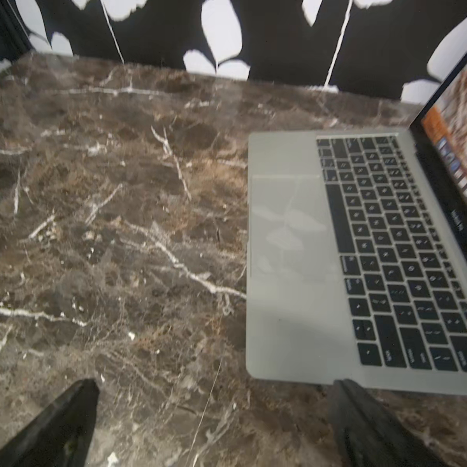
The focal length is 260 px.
i need the depth for the keyboard
Reply in plain English.
Maybe 0.23 meters.
Can u tell how long the keyboard is
Reply in plain English.
Approximately 0.27 meters.
